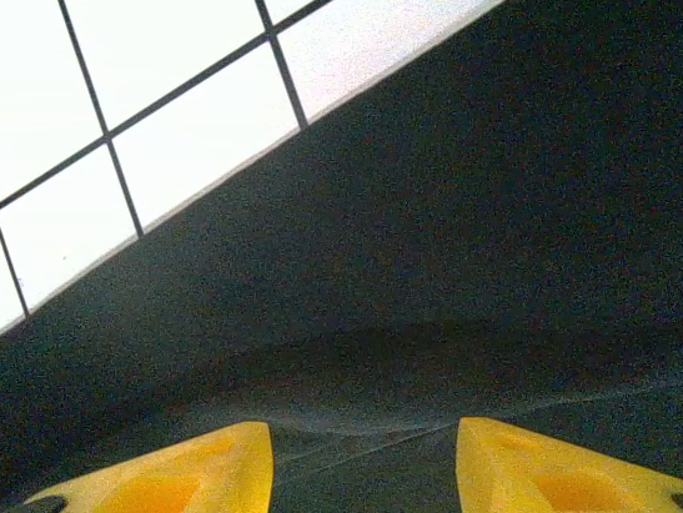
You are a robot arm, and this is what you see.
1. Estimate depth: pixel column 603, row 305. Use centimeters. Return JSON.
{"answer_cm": 15.7}
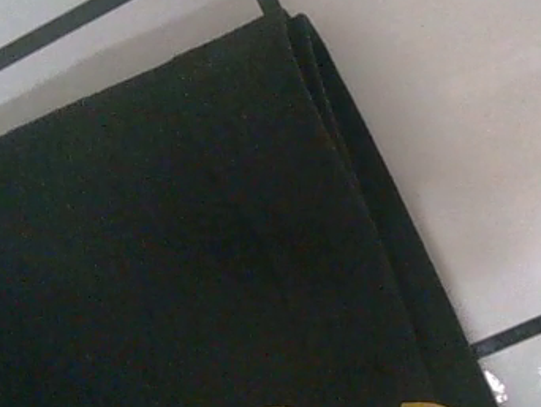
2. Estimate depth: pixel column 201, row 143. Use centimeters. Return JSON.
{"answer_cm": 13.1}
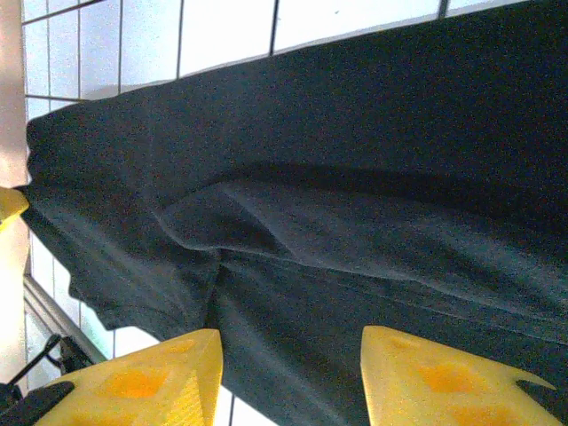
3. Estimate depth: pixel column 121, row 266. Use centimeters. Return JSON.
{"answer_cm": 31.4}
